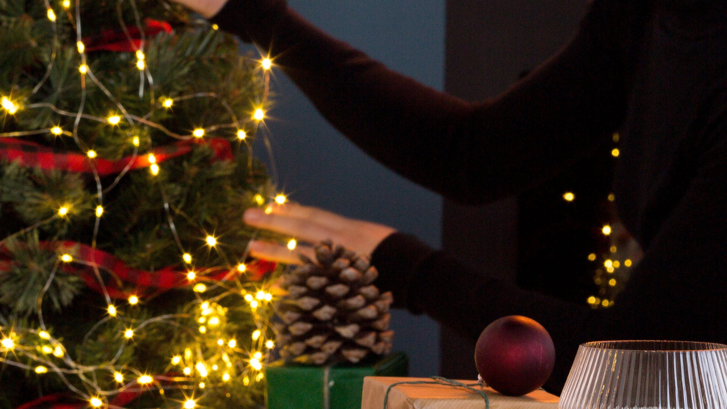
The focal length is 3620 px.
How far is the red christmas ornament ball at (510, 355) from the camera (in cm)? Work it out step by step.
Endpoints: (474, 355), (555, 355)
True span ≈ 5.7 cm
Apparent span = 555 - 474 = 81 px
Distance = focal length * true span / apparent span = 3620 * 5.7 / 81 = 254.7 cm
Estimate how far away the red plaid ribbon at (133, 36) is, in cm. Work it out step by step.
Endpoints: (84, 51), (172, 27)
True span ≈ 8.1 cm
Apparent span = sqrt((172 - 84)^2 + (51 - 27)^2) = 91 px
Distance = focal length * true span / apparent span = 3620 * 8.1 / 91 = 322.2 cm
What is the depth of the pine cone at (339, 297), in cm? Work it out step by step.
Endpoints: (270, 319), (389, 319)
True span ≈ 10.5 cm
Apparent span = 389 - 270 = 119 px
Distance = focal length * true span / apparent span = 3620 * 10.5 / 119 = 319.4 cm
